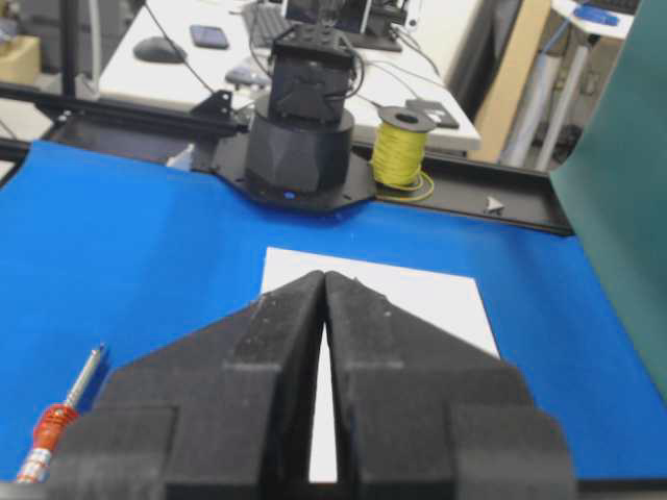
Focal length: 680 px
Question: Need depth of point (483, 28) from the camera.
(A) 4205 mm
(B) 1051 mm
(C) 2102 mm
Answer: (C)

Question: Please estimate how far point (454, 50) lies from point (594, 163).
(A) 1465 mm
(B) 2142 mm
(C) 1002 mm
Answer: (A)

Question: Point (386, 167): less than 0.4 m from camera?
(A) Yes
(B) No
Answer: (B)

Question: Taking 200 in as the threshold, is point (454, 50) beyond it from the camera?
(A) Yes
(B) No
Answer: (B)

